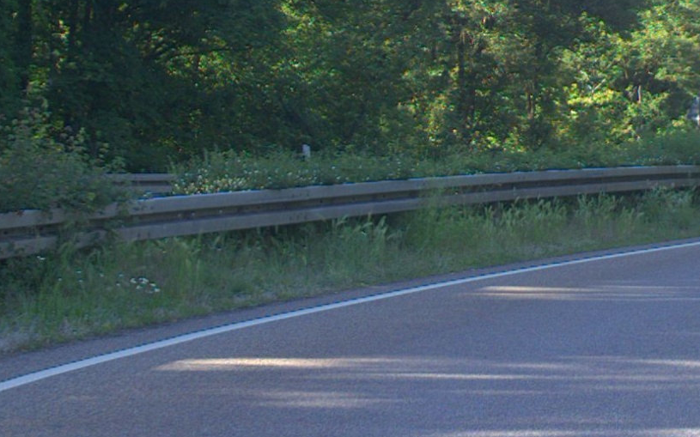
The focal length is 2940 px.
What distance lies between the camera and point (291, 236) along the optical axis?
980 inches

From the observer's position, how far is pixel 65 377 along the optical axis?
1560 centimetres

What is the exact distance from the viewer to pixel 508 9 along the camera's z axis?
225 ft

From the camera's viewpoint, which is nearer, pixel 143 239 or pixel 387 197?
pixel 143 239

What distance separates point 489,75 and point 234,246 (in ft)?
160

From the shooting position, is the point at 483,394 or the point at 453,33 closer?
the point at 483,394

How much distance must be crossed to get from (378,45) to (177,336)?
4398 cm

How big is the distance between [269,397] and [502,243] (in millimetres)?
14258

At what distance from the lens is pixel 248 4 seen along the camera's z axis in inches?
1926

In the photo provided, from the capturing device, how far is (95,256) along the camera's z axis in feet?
64.6

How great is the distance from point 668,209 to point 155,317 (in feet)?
67.8

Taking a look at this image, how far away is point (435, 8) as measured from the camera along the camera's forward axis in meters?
62.7

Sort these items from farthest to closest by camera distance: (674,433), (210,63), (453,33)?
(453,33) → (210,63) → (674,433)

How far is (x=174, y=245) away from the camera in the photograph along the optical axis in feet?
67.9

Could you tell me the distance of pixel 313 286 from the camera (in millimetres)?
22658

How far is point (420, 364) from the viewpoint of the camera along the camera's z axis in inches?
675

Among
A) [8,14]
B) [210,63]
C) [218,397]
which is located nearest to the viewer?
[218,397]

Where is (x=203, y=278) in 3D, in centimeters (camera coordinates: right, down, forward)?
(-103, 42, 2075)

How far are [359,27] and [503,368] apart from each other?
4568cm

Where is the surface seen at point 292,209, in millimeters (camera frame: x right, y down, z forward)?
(-483, -79, 24796)

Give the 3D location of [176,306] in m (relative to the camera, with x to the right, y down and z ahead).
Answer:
(-1.15, 0.57, 19.62)

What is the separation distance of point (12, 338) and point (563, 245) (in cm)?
1496

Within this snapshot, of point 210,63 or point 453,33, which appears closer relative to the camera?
point 210,63
